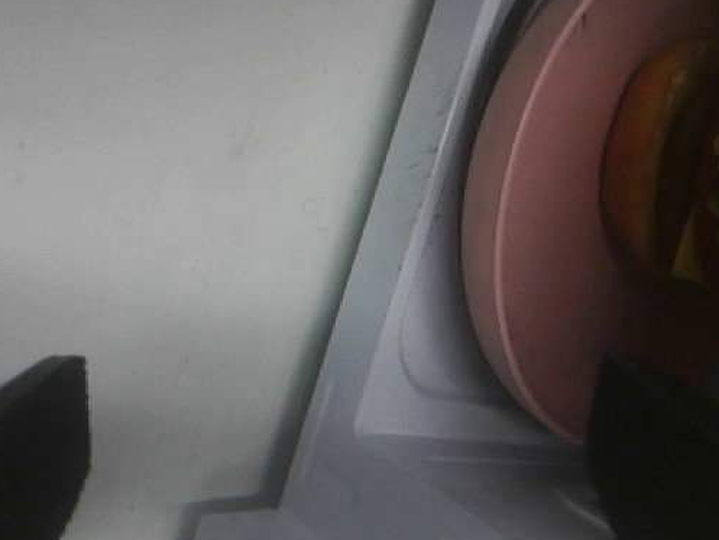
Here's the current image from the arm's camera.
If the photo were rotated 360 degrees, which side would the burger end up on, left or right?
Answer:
Right
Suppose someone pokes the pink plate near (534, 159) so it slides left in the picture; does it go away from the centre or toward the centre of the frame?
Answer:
Toward the centre
